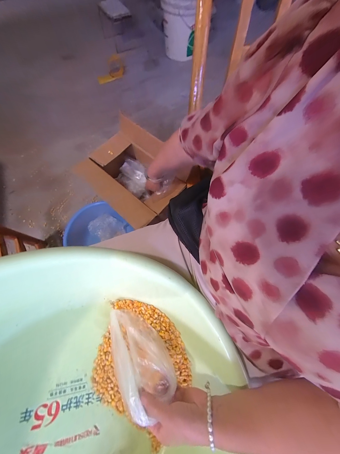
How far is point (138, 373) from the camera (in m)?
0.278
